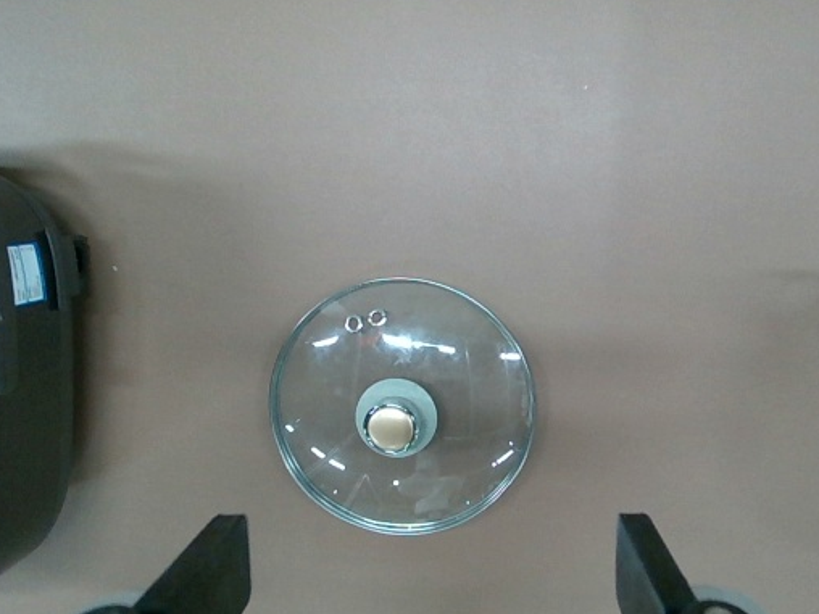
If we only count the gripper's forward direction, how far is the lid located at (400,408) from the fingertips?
33.8 cm forward.
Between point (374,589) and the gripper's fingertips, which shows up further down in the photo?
Point (374,589) is further down in the photo.
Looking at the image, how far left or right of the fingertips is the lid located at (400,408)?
Close to 5.0 cm to the left.
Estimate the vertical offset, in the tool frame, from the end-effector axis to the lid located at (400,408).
Move 6.2 cm down.
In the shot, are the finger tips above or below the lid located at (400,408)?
In the shot, the finger tips are below the lid located at (400,408).
